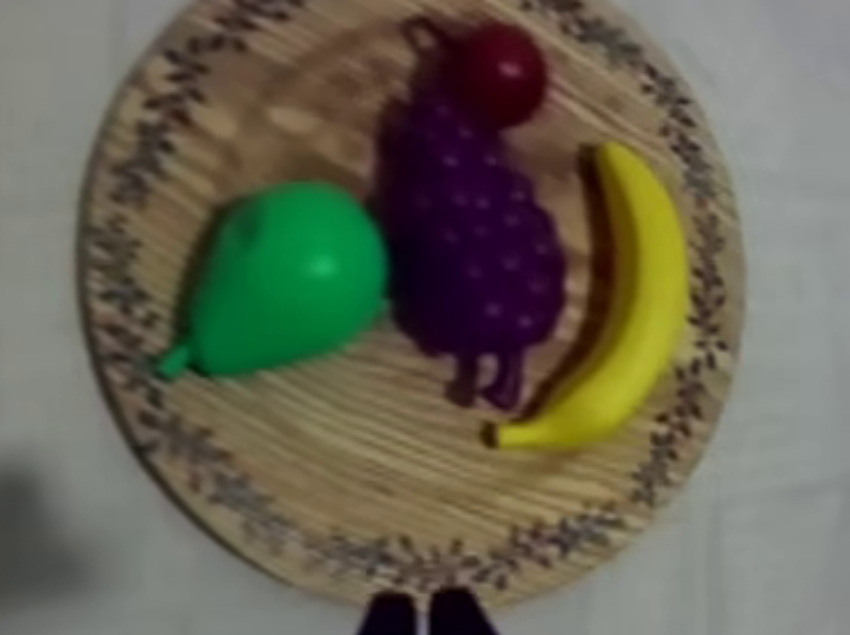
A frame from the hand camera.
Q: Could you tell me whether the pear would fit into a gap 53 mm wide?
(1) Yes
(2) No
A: (2)
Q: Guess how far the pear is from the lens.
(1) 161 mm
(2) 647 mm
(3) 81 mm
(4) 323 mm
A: (4)
